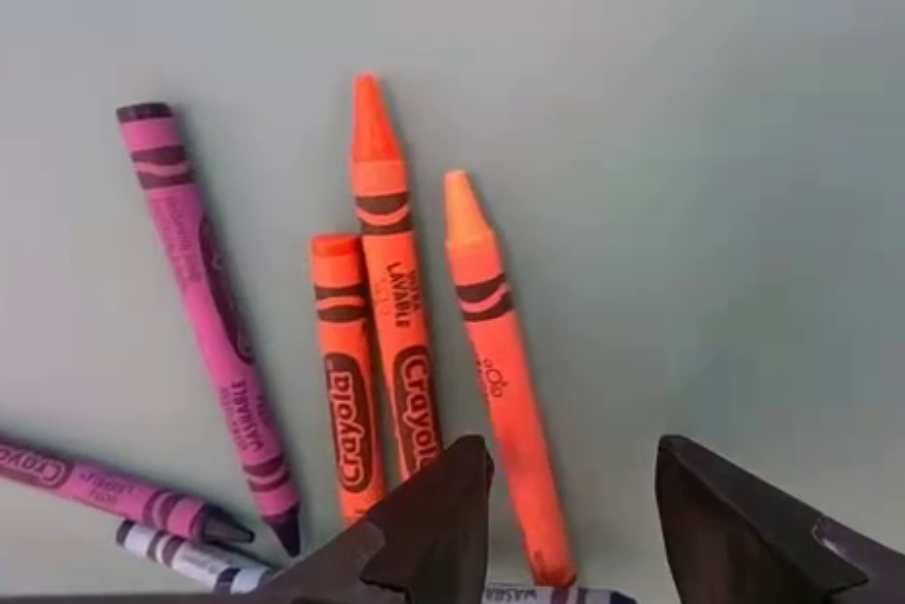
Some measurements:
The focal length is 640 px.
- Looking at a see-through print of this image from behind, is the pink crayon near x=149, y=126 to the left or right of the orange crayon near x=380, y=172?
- right
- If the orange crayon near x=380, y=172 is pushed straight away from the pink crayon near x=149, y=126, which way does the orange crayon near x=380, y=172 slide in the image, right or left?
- right
